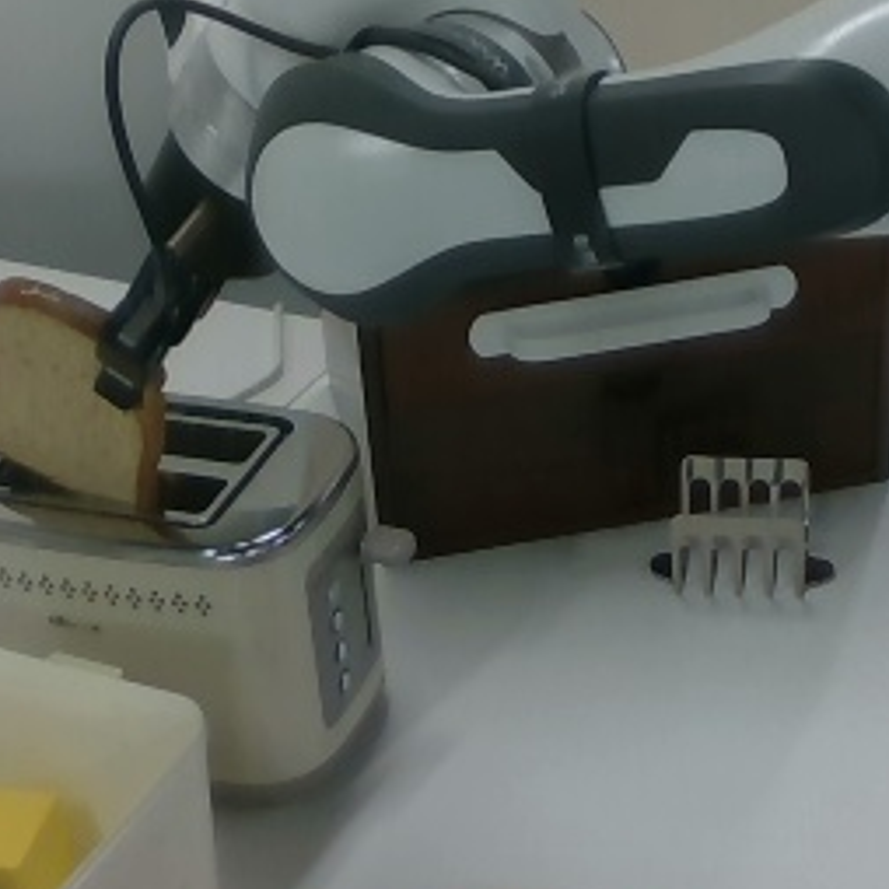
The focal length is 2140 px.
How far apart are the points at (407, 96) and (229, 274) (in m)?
0.22
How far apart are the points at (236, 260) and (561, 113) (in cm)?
27.0
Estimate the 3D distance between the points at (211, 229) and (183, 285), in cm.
3.7
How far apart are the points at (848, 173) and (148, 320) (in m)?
0.39
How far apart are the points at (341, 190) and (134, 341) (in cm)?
23.4
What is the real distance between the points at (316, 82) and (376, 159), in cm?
4.1
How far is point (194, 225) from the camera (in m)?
0.95
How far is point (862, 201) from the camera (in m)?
0.69
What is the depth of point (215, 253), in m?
0.96
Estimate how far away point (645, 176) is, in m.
0.72
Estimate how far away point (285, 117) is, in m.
0.78
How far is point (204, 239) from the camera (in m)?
0.95
